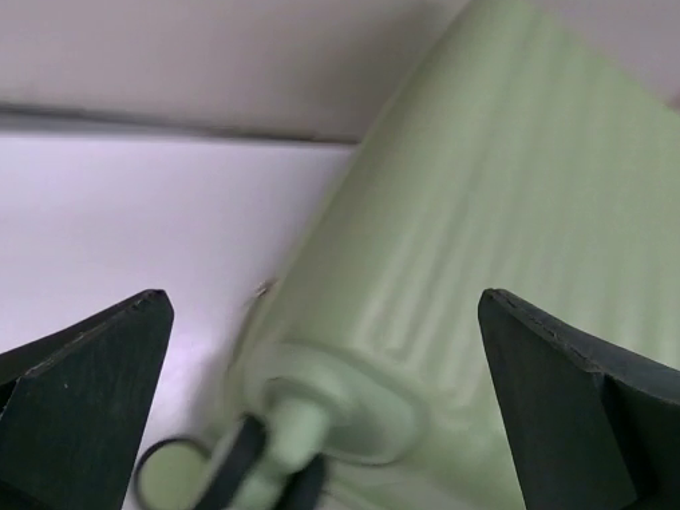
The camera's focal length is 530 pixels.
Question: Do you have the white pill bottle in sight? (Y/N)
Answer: N

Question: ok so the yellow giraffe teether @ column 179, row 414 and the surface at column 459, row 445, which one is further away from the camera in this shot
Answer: I don't see the yellow giraffe teether anywhere in the frame.

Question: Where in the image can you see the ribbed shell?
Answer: column 541, row 181

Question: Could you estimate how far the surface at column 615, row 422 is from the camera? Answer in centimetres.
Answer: Estimated at 7.8 centimetres.

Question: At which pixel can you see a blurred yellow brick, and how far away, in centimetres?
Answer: There isn't a blurred yellow brick in this view.

